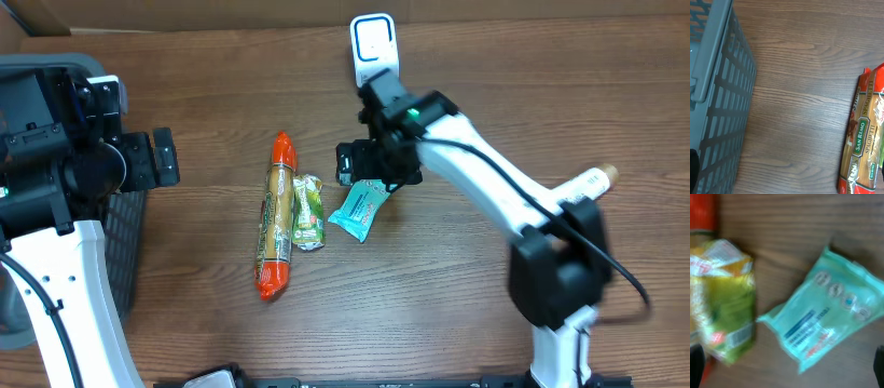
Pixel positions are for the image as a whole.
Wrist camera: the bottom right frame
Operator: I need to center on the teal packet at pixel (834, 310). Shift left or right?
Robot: Right.
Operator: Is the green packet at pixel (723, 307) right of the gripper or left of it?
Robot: Left.
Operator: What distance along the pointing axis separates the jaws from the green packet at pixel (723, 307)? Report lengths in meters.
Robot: 0.09 meters.
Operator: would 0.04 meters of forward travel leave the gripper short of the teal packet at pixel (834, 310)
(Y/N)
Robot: Y.
